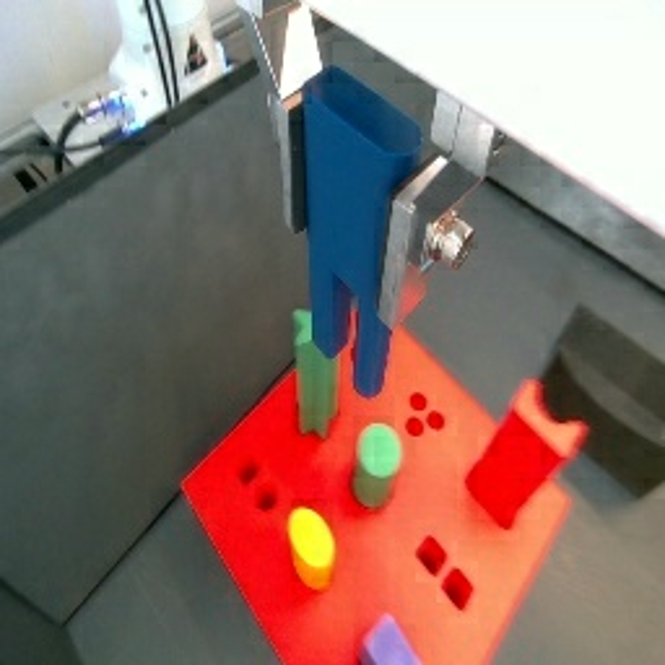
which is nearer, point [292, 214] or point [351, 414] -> point [292, 214]
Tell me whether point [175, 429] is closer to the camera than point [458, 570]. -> no
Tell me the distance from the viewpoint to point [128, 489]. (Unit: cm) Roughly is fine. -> 35cm
